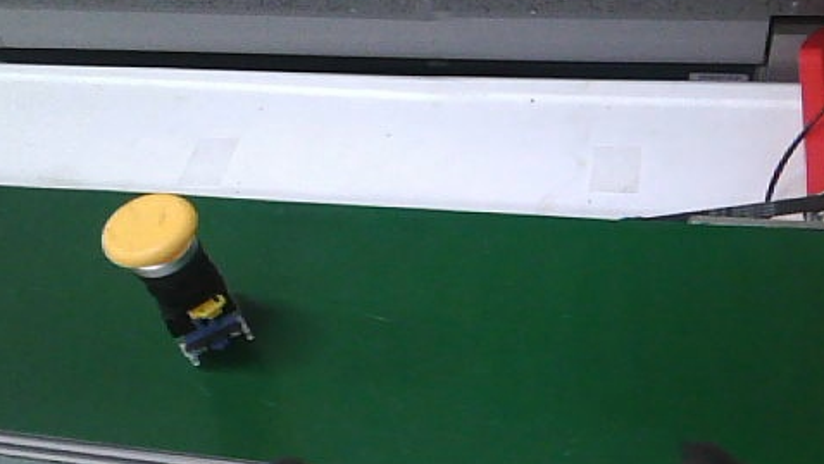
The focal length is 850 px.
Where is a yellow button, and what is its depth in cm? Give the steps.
Position in the image: (150, 233)
Opposite edges: (102, 238), (198, 222)
Span in the image = sqrt((198 - 102)^2 + (238 - 222)^2) = 97 px
Physical span ≈ 3.6 cm
Depth = focal length * physical span / span in the image = 850 * 3.6 / 97 = 31.5 cm
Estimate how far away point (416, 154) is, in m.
0.562
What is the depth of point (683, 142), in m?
0.538
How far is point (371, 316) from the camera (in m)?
0.392
